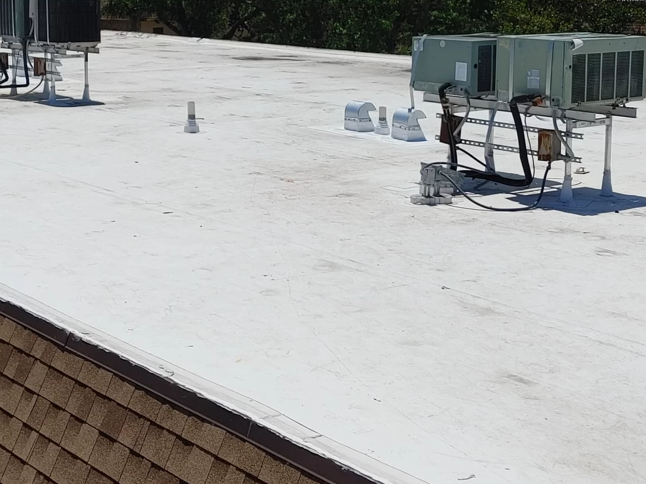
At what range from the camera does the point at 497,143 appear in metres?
14.0

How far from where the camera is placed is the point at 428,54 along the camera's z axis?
450 inches

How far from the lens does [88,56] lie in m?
20.7

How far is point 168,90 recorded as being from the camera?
768 inches

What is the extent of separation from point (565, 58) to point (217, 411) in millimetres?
6570

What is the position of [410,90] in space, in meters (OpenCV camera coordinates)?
(1.40, -2.45, 18.41)

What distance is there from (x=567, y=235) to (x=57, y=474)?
578cm

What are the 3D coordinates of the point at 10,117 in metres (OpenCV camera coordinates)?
(-4.45, -1.76, 16.08)

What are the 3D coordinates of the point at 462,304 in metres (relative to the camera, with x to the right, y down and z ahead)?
(0.94, 0.41, 7.96)

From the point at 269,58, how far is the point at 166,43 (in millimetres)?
4861

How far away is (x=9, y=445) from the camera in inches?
228

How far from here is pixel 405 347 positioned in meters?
7.01

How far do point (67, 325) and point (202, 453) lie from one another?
194 centimetres

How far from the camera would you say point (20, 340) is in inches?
243

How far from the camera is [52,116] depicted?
53.3 feet

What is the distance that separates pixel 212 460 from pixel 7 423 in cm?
148

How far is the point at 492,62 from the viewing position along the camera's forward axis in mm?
11338
